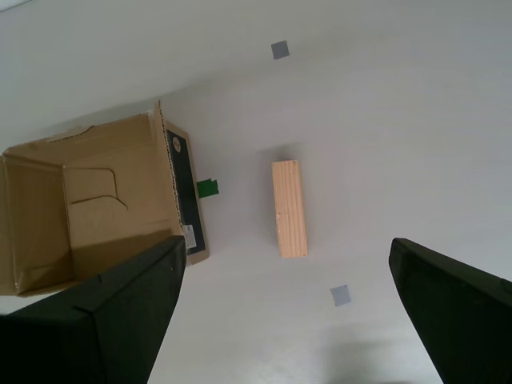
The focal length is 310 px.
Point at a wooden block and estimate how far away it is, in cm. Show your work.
Pixel: (286, 178)
Opposite edges: (285, 161), (293, 257)
Size in the image = sqrt((293 - 285)**2 + (257 - 161)**2) = 96 px
Actual size ~ 12.4 cm
Distance = focal length * actual size / size in the image = 310 * 12.4 / 96 = 40.0 cm
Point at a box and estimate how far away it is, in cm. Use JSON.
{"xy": [93, 195], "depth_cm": 51.7}
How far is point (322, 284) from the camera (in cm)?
44.7
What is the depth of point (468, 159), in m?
0.420
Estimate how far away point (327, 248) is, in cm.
44.8
